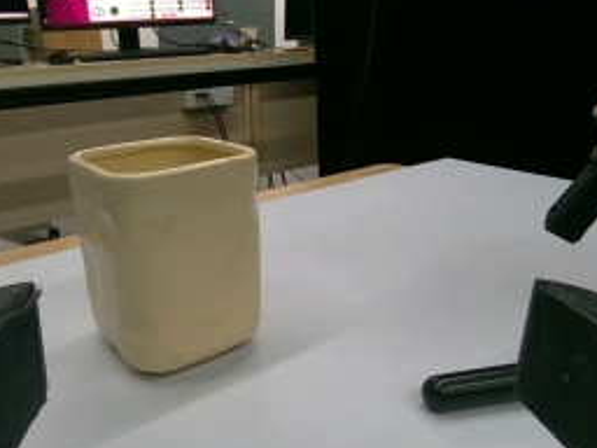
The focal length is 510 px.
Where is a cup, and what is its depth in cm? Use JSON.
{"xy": [164, 190], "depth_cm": 22.5}
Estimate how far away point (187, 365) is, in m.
0.277
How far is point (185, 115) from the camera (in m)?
1.597
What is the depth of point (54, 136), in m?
1.410
